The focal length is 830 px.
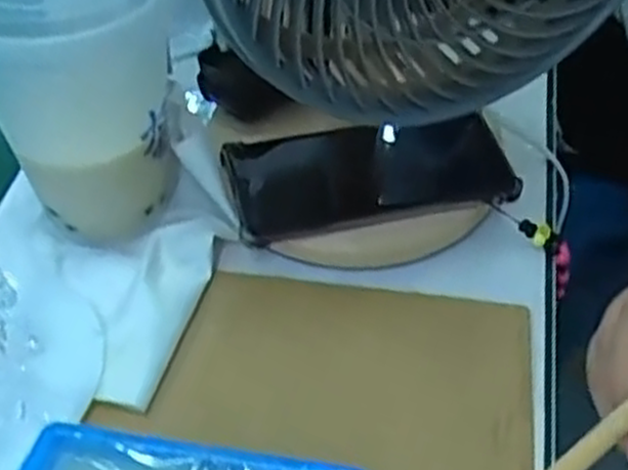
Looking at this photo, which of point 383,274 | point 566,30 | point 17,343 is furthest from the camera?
point 383,274

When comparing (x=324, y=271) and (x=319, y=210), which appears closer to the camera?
(x=324, y=271)

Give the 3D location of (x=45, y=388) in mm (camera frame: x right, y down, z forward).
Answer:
(-132, 76, 414)

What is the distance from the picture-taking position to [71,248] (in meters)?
0.480

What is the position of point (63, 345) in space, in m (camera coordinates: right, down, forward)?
(-0.130, 0.057, 0.433)

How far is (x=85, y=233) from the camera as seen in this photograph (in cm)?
48.4

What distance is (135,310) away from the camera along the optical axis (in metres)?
0.440

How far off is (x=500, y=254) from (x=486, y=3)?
170 millimetres

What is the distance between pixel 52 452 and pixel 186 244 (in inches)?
6.04

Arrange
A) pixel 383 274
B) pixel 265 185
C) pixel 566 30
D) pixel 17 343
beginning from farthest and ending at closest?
pixel 265 185, pixel 383 274, pixel 17 343, pixel 566 30

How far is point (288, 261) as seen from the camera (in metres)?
0.478

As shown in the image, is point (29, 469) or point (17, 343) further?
point (17, 343)

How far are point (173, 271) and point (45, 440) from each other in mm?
138

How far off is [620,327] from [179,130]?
0.322 meters

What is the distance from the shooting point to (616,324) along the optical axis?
0.771ft

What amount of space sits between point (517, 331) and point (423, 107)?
158 mm

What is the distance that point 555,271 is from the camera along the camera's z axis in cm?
49.2

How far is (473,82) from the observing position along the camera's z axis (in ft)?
1.221

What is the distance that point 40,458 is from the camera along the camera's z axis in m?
0.347

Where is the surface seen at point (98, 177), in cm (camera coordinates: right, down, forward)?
(-12.4, -3.3, 47.9)

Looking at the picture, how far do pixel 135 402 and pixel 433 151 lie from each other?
216 millimetres

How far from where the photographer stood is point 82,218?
1.579 feet
